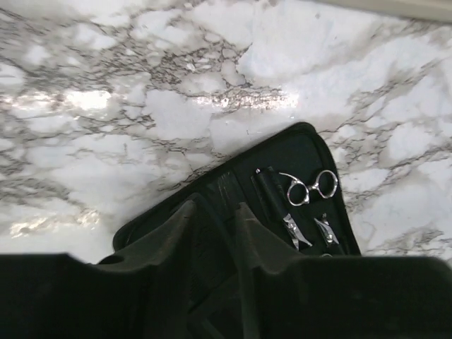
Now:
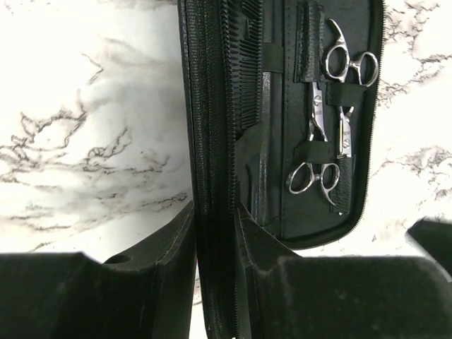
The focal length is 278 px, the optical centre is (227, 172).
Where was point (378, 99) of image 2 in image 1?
[349, 206]
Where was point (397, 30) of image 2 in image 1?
[359, 153]
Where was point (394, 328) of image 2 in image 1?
on the gripper
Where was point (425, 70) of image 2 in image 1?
[396, 174]
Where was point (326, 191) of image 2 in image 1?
hidden
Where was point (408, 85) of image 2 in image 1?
[379, 189]
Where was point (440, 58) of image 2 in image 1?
[411, 160]
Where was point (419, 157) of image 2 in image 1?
[404, 241]
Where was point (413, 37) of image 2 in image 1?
[377, 153]
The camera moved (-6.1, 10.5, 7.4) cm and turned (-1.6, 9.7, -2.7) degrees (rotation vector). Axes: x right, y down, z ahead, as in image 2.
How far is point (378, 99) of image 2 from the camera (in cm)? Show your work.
In image 1: (349, 206)
Lens distortion: small
With the camera's turn undone = (349, 206) rotated by (1.6, -9.7, 2.7) degrees = (295, 201)
Parallax in y = 201 - 99 = 102 px
Pixels from centre = 201 - 172 = 29 px
Depth = (focal length · move down - pixels from centre · move ahead) / parallax = (278 · 10.5 - 29 · 7.4) / 102 = (2919 - 214.6) / 102 = 2704.4 / 102 = 26.5 cm
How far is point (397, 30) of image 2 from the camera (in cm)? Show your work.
In image 1: (359, 153)
Lens distortion: small
With the camera's turn undone = (359, 153) rotated by (1.6, -9.7, 2.7) degrees = (306, 151)
Parallax in y = 151 - 30 = 121 px
Pixels from centre = 151 - 172 = -21 px
Depth = (focal length · move down - pixels from centre · move ahead) / parallax = (278 · 10.5 - (-21) · 7.4) / 121 = (2919 - (-155.4)) / 121 = 3074.4 / 121 = 25.4 cm
